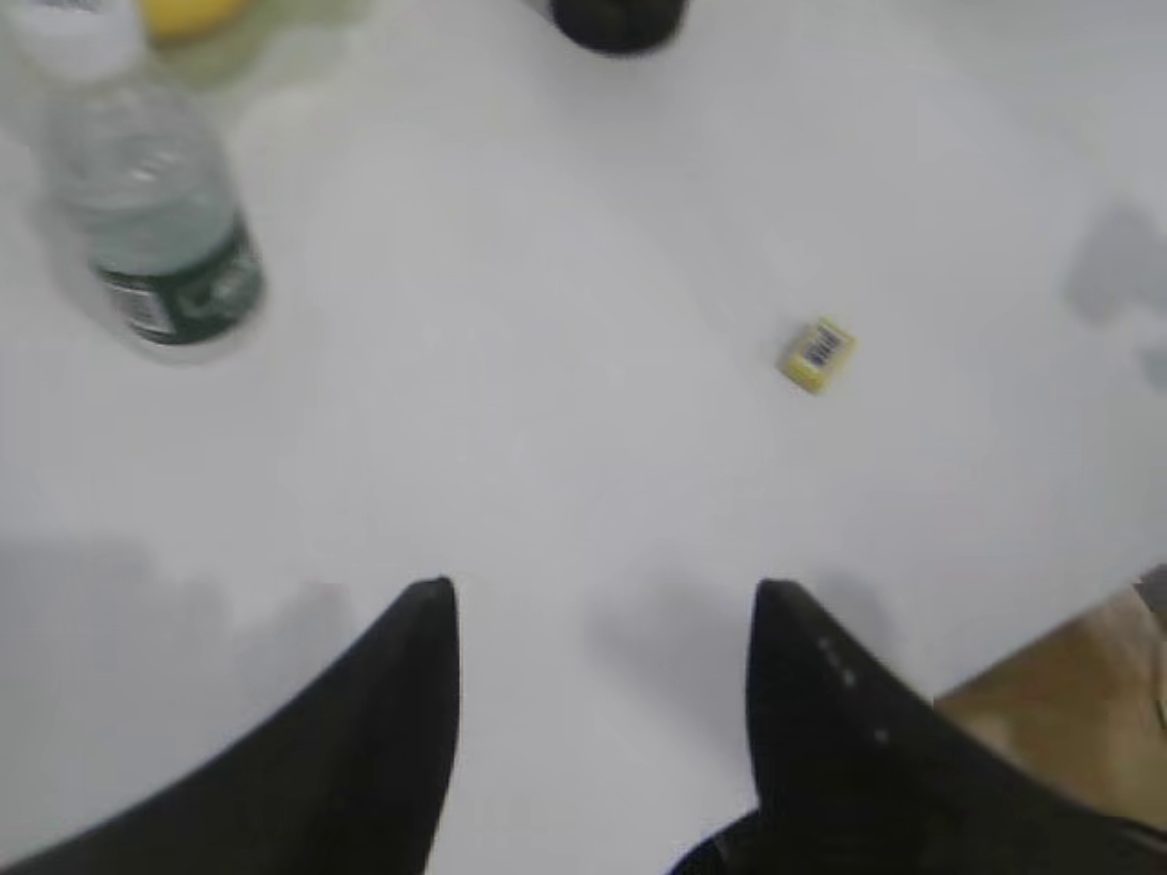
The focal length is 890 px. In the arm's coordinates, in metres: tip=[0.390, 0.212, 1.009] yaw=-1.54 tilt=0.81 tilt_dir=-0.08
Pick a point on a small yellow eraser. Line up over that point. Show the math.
Small yellow eraser: pixel (821, 350)
Going straight down, the gripper lands at: (517, 764)
Offset right in the image ~ 0.134 m
Offset up in the image ~ 0.180 m
Image right, in the arm's axes = (cos(yaw), sin(yaw)) = (cos(-1.54), sin(-1.54)) = (0.031, -1.000)
Image up, in the arm's axes = (-sin(yaw), cos(yaw)) = (1.000, 0.031)
Move = offset right * image right + offset up * image up = 0.134 * (0.031, -1.000) + 0.180 * (1.000, 0.031) = (0.184, -0.128) m
Target = tip + move = (0.390, 0.212) + (0.184, -0.128) = (0.574, 0.084) m
Length of the move = sqrt(0.184**2 + (-0.128)**2) = 0.224 m
Lined up before moving (within 0.02 m)? 0.224 >= 0.02, so no
